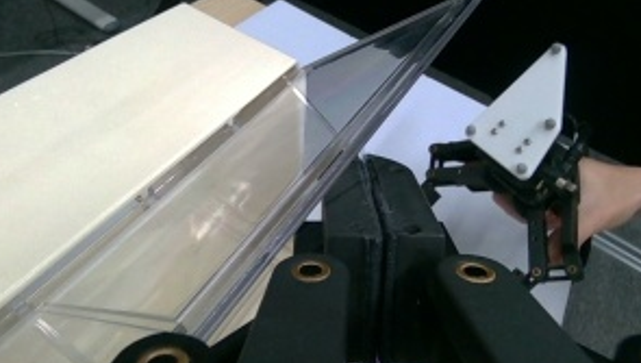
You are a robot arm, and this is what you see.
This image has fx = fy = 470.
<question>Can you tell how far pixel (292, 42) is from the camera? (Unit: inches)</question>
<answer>25.7 in</answer>
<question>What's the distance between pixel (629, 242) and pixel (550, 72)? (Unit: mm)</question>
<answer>1424 mm</answer>
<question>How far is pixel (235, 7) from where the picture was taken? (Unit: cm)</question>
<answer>72.3 cm</answer>
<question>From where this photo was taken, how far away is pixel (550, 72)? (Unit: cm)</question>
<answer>29.5 cm</answer>
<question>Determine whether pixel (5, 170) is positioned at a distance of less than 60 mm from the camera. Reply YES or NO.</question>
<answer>NO</answer>
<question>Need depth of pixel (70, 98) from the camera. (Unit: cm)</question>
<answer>16.2 cm</answer>
